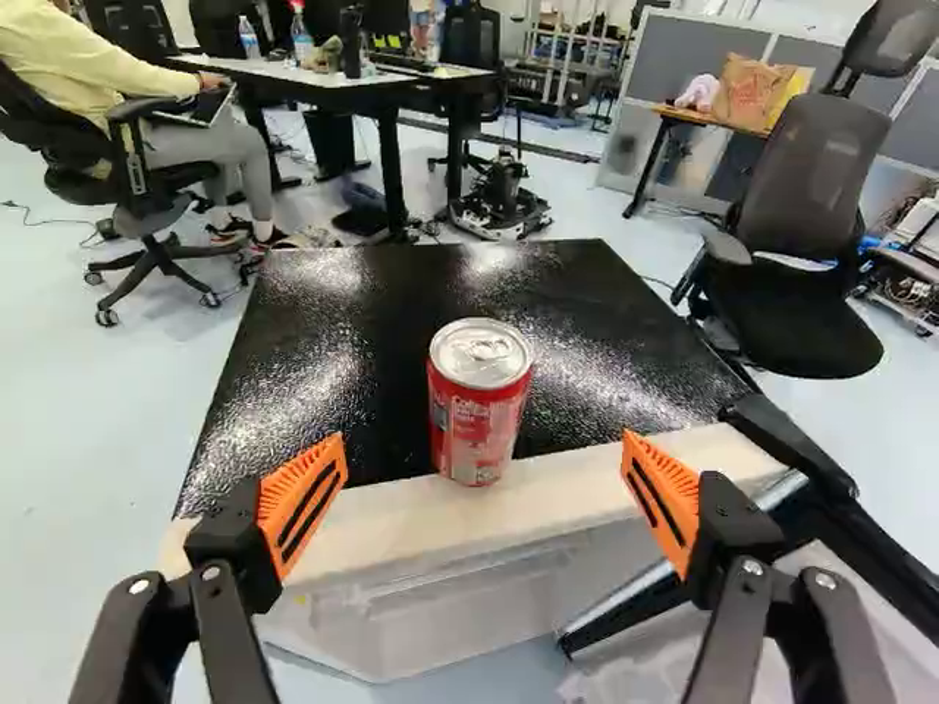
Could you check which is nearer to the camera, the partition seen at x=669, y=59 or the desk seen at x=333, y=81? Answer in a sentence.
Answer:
It's the desk.
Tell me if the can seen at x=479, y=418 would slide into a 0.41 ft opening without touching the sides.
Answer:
Yes
